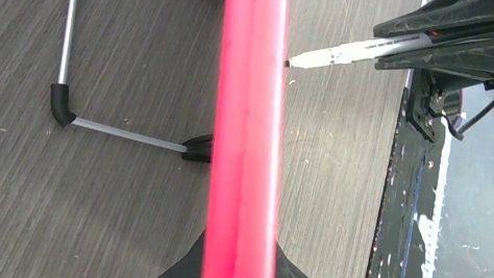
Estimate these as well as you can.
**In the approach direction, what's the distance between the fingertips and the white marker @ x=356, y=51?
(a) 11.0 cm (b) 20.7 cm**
a

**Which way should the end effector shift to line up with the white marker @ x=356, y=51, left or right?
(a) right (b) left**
a

